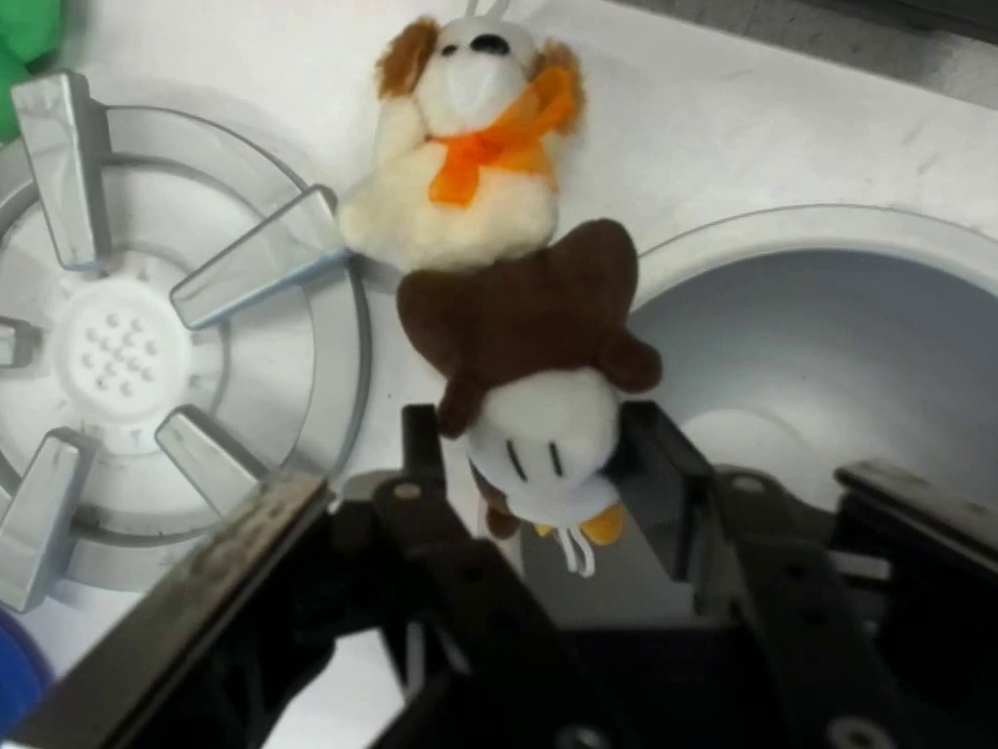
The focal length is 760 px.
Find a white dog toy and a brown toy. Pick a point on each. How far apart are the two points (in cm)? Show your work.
White dog toy: at (455, 213), depth ≈ 16.4 cm
Brown toy: at (523, 311), depth ≈ 15.4 cm
Difference in the image plane ≈ 2.6 cm
Depth difference = 16.4 − 15.4 = 1.0 cm
Distance = √(difference in the image plane² + depth difference²) = √(2.6² + 1.0²) = 2.8 cm
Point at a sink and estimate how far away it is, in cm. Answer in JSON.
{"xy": [862, 226], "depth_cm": 19.6}
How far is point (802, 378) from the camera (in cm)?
20.8
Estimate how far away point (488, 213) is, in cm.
16.2
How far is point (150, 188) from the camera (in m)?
0.214
